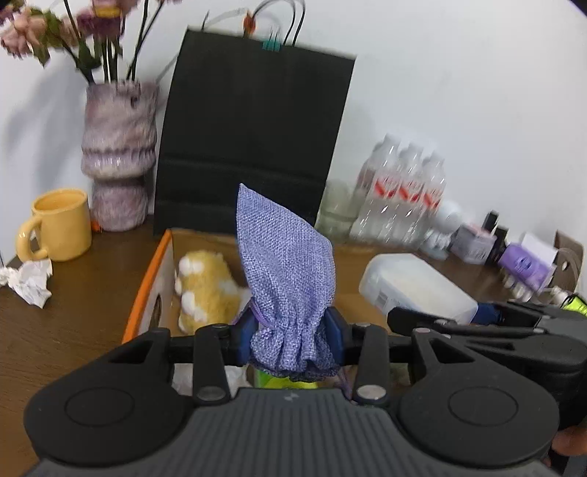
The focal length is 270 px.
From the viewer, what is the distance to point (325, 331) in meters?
0.131

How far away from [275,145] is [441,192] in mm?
383

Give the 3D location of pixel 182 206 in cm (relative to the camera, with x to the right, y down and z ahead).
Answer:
(-16.6, -6.0, 38.7)

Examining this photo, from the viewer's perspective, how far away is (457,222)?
55.6 cm

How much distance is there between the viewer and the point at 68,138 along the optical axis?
0.382m

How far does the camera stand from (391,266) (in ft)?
0.683

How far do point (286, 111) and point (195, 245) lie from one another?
0.222 metres

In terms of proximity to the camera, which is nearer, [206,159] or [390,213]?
[206,159]

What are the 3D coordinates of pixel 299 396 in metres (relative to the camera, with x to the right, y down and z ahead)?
(0.002, 0.036, 0.059)

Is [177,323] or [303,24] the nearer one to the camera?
[177,323]

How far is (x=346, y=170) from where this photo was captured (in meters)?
0.536

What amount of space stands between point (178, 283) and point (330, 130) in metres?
0.291

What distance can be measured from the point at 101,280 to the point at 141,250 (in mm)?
90

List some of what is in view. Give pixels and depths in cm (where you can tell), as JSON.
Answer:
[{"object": "purple pouch", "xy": [286, 272], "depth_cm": 15.1}, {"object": "box", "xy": [147, 294], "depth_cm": 19.5}, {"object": "crumpled paper", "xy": [29, 283]}, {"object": "plush toy", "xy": [206, 290], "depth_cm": 23.4}, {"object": "table", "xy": [73, 312], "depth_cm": 22.6}, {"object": "mug", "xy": [59, 224], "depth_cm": 26.4}]

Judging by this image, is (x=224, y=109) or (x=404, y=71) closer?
(x=224, y=109)

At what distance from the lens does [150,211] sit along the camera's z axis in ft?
1.515

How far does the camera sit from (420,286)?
0.621 ft

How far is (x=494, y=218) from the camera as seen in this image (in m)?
0.642
